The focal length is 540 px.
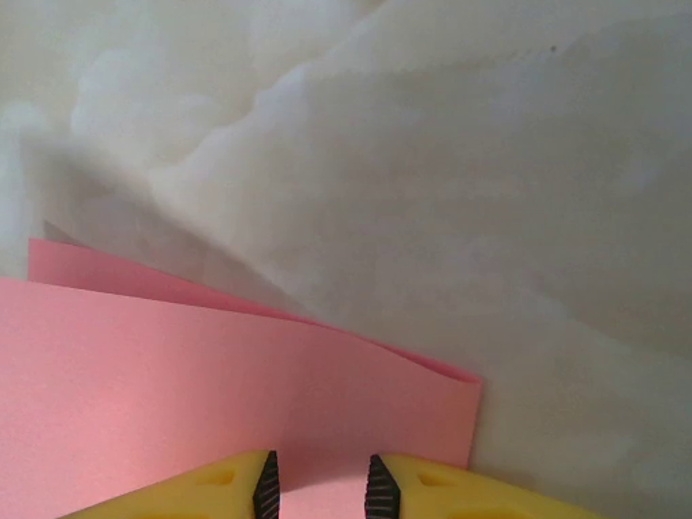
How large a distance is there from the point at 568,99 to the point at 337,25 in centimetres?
3.3

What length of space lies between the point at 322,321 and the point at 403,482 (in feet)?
0.09

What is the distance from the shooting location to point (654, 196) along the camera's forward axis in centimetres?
6.5

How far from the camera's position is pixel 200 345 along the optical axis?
0.10 m

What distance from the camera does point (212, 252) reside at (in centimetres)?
9.6

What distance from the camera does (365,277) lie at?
0.08 m

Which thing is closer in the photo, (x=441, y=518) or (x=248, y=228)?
(x=441, y=518)

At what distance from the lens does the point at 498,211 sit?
73mm

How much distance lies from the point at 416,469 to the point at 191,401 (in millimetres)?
46

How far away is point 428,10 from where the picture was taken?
0.233 feet

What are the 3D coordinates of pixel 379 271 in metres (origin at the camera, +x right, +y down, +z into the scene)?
(0.005, 0.002, 0.083)

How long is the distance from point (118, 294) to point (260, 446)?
1.69 inches

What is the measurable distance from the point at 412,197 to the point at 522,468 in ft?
0.14

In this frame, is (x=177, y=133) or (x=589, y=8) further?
(x=177, y=133)

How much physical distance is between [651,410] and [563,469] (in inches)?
0.60

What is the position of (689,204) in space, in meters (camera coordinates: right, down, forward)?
(0.040, -0.006, 0.064)

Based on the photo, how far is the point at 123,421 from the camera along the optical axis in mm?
108

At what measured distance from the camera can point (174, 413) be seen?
103mm

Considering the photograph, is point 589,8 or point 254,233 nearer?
point 589,8

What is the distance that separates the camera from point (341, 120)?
0.08 meters

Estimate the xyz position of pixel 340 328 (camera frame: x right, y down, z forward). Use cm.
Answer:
(-0.1, 1.1, 8.8)
